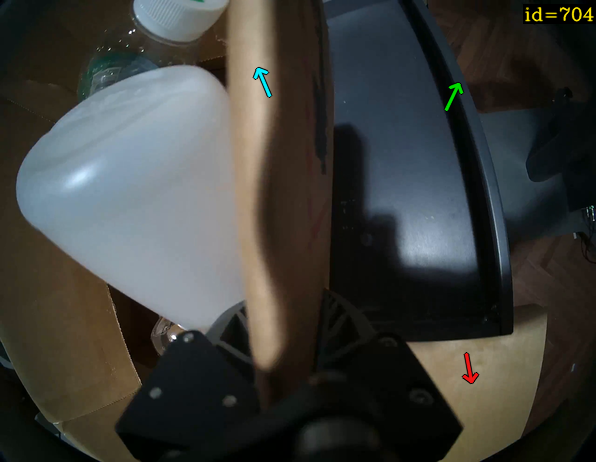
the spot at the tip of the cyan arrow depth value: 0.06 m.
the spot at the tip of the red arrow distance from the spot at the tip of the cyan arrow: 0.43 m.
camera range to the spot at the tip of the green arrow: 0.23 m.
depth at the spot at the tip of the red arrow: 0.27 m.
